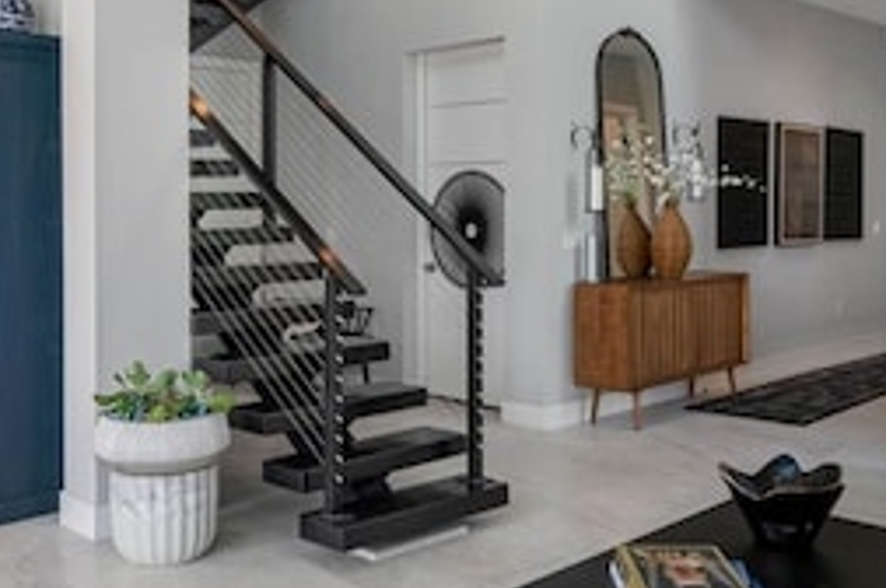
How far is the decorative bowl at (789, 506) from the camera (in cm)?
260.9
